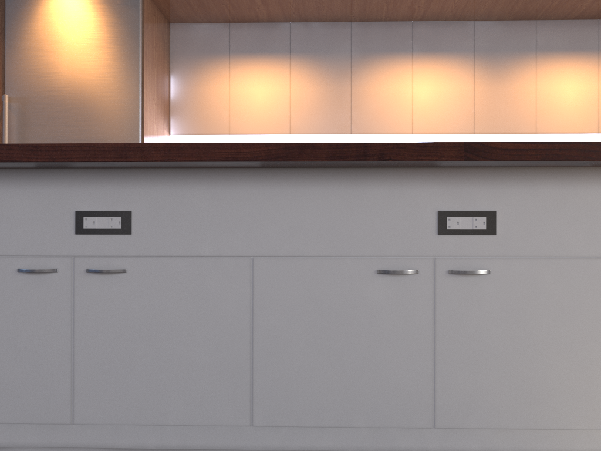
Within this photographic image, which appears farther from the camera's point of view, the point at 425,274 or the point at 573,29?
the point at 573,29

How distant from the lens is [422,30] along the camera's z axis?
412 centimetres

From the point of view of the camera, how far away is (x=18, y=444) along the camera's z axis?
4.92ft

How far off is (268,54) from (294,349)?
3226 mm

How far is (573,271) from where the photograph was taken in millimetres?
1457

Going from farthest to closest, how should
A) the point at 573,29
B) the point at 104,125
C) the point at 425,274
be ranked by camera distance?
the point at 573,29 → the point at 104,125 → the point at 425,274

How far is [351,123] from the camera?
4.13m

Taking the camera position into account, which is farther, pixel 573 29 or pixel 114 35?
pixel 573 29

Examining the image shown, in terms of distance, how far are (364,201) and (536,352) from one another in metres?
0.64

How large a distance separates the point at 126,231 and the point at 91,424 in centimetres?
56

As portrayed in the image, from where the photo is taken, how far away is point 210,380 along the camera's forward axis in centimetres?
148

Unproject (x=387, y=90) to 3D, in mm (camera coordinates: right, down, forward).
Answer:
(510, -1164, 4125)

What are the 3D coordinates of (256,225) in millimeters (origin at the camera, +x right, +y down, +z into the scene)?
(-188, -33, 1480)

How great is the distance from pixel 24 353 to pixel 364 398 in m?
0.99

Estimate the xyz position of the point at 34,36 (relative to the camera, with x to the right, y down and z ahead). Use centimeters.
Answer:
(-199, -138, 359)

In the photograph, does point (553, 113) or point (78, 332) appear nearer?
point (78, 332)

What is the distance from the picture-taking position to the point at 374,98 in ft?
13.5

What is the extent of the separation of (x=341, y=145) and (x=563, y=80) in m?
3.44

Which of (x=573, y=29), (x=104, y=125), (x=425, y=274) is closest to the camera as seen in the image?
(x=425, y=274)

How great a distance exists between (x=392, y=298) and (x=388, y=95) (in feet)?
9.76

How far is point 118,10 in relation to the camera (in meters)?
3.58

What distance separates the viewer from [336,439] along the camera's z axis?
147 centimetres

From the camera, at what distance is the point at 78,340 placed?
4.90 feet
